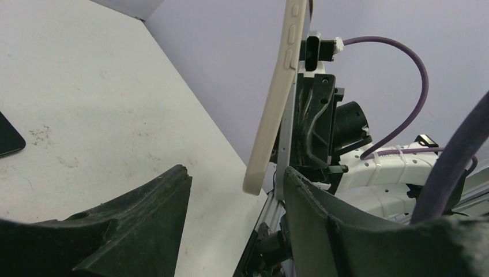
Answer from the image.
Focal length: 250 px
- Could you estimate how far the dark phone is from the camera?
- Roughly 28.1 cm from the viewpoint.
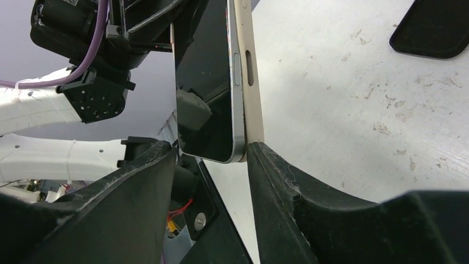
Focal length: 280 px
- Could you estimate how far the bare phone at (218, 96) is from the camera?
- Roughly 15.3 cm from the viewpoint.
